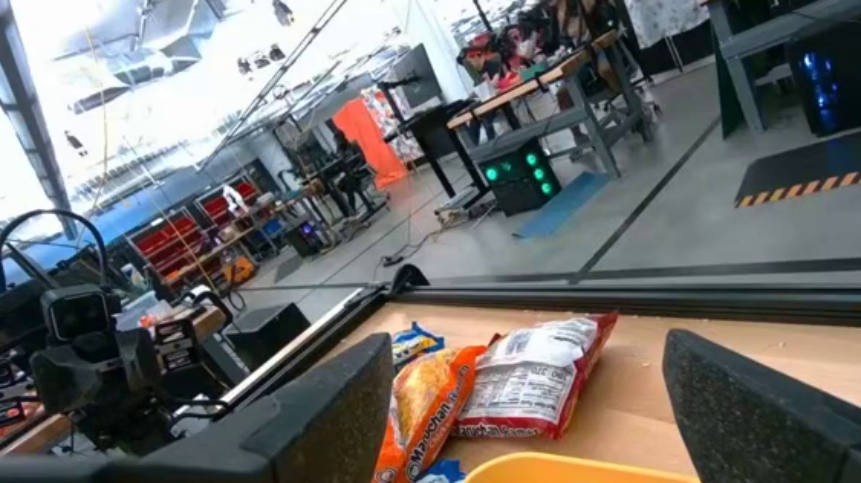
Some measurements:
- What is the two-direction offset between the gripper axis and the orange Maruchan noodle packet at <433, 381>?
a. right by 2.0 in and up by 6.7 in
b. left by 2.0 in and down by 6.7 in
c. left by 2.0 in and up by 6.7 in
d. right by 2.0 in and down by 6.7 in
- b. left by 2.0 in and down by 6.7 in
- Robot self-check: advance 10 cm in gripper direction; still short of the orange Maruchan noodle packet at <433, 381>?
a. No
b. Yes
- b. Yes
